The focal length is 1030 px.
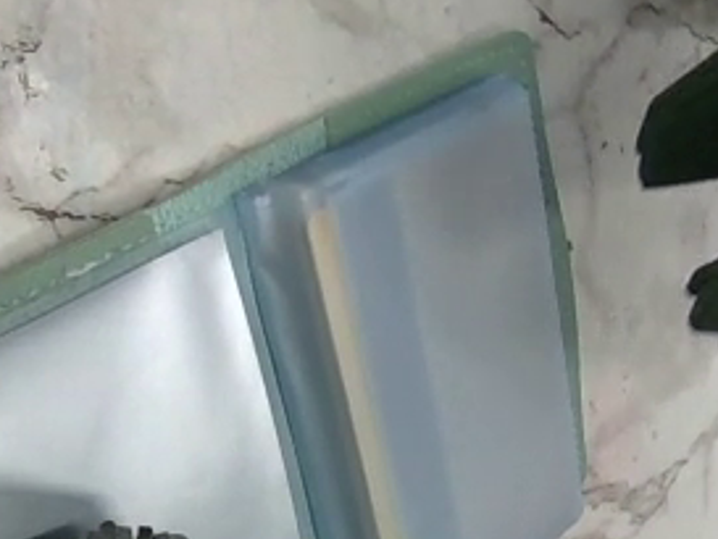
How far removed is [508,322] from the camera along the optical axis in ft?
0.664

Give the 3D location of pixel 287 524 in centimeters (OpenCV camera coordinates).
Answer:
(-1.2, 4.3, 17.2)

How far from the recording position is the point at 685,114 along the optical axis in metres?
0.187

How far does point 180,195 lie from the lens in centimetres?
15.7

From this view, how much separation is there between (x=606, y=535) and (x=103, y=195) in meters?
0.183

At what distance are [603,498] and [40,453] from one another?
179 millimetres

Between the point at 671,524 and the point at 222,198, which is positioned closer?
the point at 222,198

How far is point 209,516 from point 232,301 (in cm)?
3.4

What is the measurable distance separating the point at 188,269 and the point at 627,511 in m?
0.175

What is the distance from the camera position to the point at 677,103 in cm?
18.7

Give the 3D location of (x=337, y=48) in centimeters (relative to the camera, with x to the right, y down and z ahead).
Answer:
(-0.4, -3.7, 18.5)

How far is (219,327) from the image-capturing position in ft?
0.524

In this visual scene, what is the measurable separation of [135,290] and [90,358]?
0.49 inches

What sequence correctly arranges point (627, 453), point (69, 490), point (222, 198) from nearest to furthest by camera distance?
point (69, 490) → point (222, 198) → point (627, 453)

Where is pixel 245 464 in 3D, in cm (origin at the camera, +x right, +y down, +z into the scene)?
(-1.8, 3.1, 16.5)

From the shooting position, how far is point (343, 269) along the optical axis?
16.7 cm

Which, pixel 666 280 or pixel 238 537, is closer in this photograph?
pixel 238 537

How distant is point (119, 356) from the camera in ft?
0.479

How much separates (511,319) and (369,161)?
4.7 cm

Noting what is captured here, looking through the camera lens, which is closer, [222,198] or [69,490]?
[69,490]

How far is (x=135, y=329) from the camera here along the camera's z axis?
5.83 inches

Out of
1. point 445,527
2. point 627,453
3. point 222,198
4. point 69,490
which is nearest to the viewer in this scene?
point 69,490

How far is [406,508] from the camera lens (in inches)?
7.14
